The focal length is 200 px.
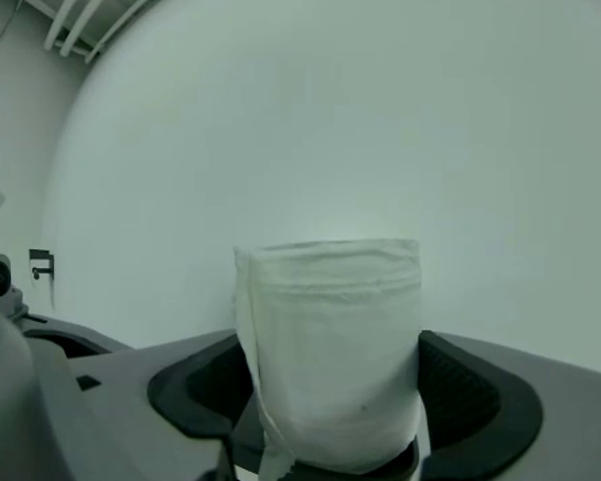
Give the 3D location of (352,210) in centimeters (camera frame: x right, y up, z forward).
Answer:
(4.1, 2.4, 15.5)

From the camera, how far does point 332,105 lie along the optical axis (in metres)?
0.168

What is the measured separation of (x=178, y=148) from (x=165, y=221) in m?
0.092

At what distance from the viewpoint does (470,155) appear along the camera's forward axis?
122 millimetres

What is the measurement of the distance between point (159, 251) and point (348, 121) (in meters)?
0.257

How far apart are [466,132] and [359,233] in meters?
0.130

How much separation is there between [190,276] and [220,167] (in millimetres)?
120

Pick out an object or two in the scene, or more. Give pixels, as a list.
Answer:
- roll (332, 349)

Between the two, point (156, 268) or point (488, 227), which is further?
point (156, 268)

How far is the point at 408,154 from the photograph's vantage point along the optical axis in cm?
14.1

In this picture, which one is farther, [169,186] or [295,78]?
[169,186]

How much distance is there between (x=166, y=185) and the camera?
236 mm

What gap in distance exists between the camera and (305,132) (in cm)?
17.5

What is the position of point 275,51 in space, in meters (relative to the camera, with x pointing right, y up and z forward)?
(-0.040, 0.232, 0.198)

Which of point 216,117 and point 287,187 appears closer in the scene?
point 287,187

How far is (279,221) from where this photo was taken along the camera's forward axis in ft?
0.582

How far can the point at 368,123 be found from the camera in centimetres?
15.4

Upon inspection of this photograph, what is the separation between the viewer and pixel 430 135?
0.135 m
